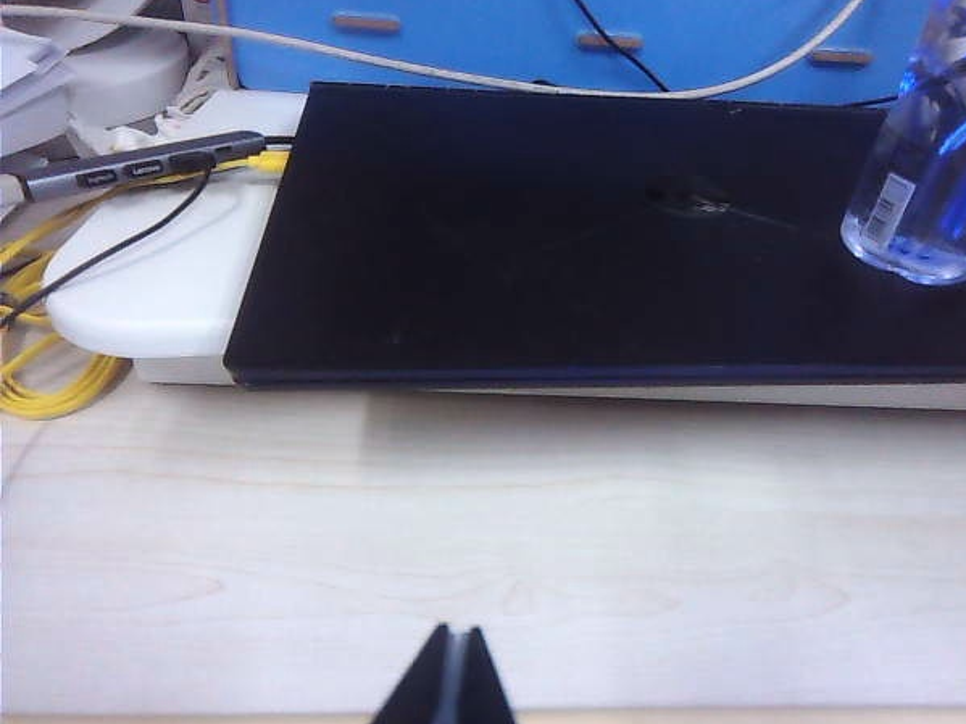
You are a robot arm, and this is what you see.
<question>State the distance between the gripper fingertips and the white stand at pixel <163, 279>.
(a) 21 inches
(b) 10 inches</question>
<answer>b</answer>
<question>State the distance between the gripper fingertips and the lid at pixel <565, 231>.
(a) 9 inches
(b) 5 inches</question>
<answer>a</answer>
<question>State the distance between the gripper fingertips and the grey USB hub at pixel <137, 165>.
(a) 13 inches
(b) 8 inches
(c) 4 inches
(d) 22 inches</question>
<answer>a</answer>
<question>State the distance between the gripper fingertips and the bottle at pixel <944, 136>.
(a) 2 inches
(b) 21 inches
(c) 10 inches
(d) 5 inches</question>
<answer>c</answer>
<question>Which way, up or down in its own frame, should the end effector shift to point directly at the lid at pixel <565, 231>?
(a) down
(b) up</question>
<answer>a</answer>
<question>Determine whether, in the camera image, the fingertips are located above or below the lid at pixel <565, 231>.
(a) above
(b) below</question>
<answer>b</answer>
